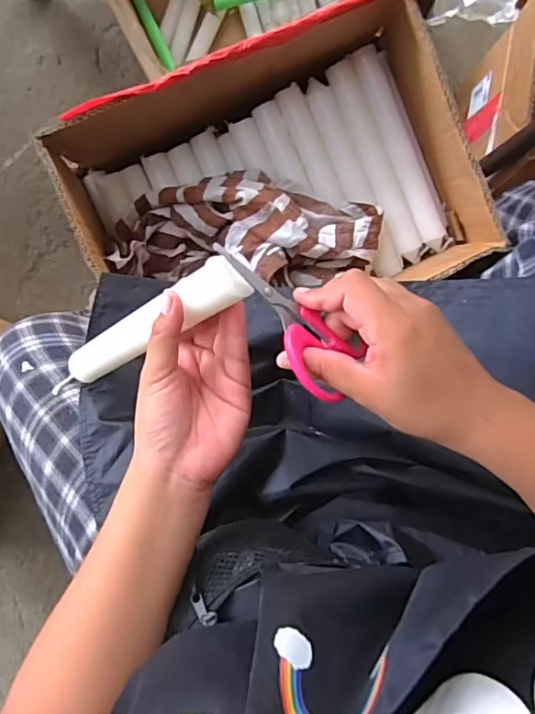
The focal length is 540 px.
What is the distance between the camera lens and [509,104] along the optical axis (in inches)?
27.70

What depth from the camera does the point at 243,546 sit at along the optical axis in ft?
1.241

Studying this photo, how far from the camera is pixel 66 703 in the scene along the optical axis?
32.4cm

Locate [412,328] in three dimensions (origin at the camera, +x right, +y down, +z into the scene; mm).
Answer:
(77, -16, 293)

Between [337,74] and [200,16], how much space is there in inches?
19.94

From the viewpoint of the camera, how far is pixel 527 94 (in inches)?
25.42

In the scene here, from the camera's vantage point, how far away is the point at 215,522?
0.444m

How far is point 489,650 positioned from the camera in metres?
0.242

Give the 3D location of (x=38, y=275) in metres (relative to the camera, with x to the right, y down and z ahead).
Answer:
(-0.436, -0.155, 0.996)

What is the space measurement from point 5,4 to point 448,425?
3.638ft

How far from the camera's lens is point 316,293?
0.318 metres

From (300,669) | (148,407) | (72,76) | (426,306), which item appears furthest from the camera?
(72,76)

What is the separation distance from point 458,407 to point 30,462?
0.366m

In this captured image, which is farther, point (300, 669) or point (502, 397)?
point (502, 397)

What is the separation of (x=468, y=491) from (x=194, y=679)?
241 mm

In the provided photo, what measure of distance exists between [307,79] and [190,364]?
1.178 ft

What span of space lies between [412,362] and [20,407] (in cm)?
35.4

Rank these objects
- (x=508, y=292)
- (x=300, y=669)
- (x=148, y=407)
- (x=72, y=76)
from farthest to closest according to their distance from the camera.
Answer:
(x=72, y=76) > (x=508, y=292) > (x=148, y=407) > (x=300, y=669)

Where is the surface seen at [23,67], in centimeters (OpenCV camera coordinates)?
(-45.7, -54.2, 95.0)

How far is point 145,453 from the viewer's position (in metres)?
0.345

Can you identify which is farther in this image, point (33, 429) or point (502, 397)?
point (33, 429)

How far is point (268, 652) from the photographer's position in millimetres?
239
